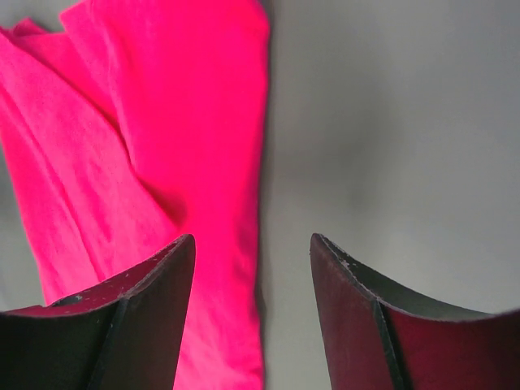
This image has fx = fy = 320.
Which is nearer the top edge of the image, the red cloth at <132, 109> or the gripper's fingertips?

The red cloth at <132, 109>

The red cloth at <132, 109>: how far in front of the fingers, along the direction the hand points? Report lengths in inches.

2.6in

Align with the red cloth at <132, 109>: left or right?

Left

